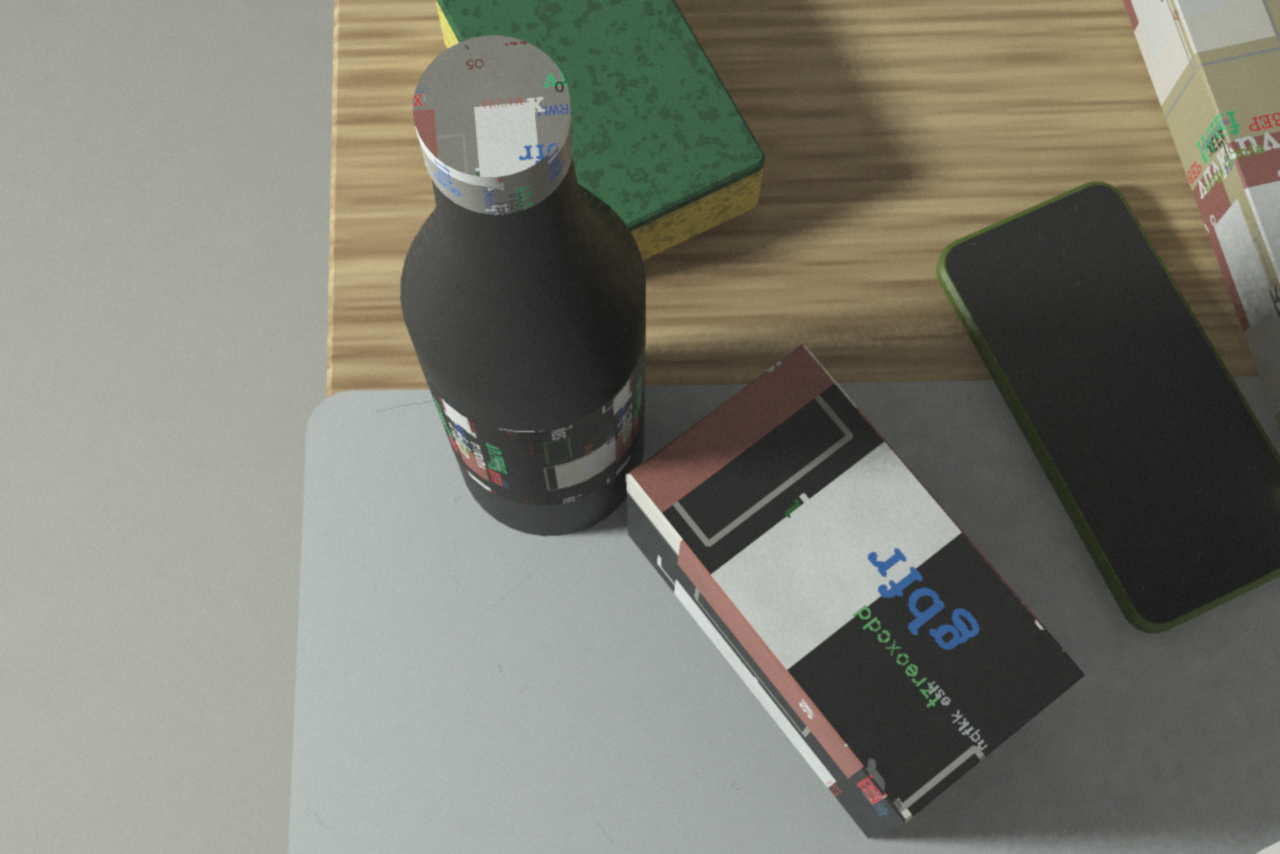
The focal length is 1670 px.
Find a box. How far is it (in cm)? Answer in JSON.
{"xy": [842, 593], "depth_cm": 45.1}
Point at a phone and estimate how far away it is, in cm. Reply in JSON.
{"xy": [1122, 403], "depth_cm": 53.6}
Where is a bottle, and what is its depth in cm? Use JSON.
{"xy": [524, 295], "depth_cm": 36.8}
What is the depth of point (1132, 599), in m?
0.517
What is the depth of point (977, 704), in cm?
44.3
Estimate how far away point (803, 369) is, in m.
0.470
